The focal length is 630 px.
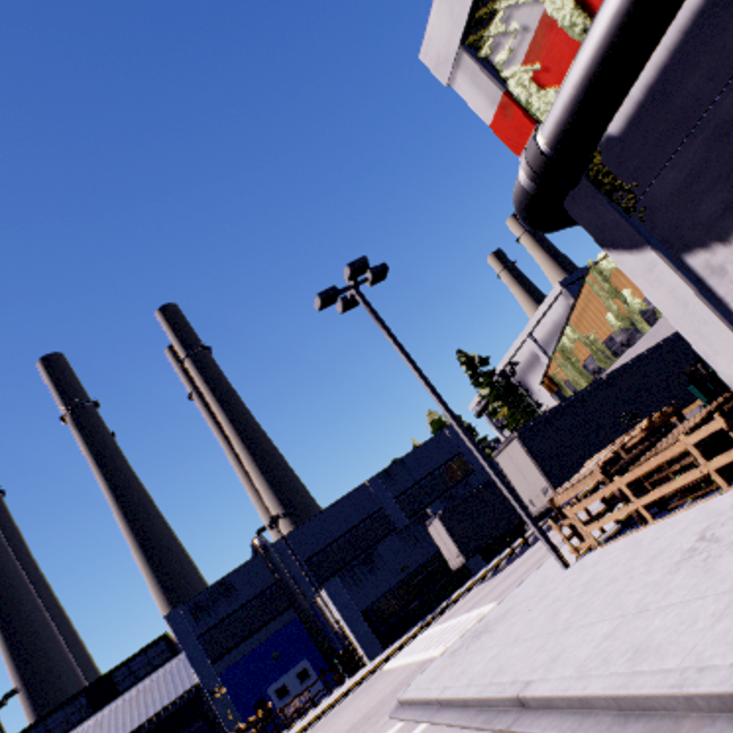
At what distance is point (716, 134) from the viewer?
9.00m

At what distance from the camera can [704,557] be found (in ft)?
27.2

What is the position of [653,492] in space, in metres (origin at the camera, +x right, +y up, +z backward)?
(5.86, -2.52, -12.26)

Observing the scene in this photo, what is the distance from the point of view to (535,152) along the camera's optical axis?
34.9 ft

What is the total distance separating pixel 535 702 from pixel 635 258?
7.63m

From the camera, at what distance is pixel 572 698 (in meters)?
7.53

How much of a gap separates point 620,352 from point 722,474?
2833 centimetres

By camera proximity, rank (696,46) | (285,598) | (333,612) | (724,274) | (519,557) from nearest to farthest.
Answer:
(696,46) < (724,274) < (519,557) < (333,612) < (285,598)

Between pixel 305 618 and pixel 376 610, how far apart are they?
7.64m

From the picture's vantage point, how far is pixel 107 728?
45.0 meters

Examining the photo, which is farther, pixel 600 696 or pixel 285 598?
pixel 285 598

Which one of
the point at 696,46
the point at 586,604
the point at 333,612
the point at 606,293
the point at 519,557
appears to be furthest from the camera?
the point at 333,612

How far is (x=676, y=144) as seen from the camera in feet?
31.6

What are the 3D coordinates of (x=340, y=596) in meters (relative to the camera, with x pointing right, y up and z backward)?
(-1.17, -13.29, -38.18)

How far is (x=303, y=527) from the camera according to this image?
4781 cm

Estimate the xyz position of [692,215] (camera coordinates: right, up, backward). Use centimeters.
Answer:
(562, 261, -1002)

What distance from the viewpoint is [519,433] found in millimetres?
22740

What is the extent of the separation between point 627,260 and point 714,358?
2409 millimetres

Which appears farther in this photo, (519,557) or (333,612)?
(333,612)

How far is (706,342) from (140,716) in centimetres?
4484

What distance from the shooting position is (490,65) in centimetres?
1233

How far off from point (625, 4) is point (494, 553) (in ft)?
122

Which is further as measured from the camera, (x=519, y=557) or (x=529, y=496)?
(x=519, y=557)
